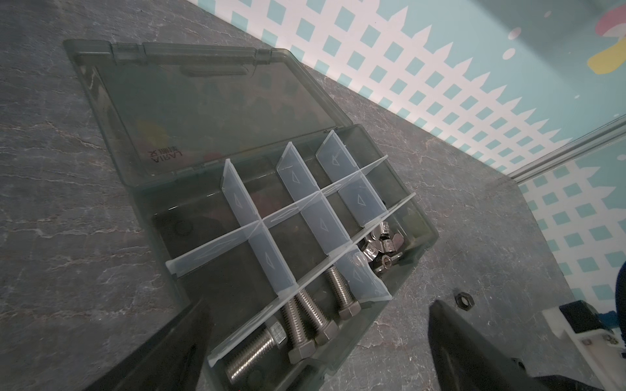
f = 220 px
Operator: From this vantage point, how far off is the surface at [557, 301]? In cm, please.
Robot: 46.9 centimeters.
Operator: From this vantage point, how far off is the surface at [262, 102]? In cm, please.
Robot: 33.9 centimeters.
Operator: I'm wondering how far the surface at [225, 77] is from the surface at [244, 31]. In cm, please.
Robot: 13.9 centimeters.
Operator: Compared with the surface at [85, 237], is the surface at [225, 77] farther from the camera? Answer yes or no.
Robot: Yes.
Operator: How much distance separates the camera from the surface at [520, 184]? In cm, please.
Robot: 71.7 centimeters.
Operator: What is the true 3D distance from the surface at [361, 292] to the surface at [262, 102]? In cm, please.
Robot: 28.4 centimeters.
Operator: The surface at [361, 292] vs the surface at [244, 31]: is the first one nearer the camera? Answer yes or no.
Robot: Yes.
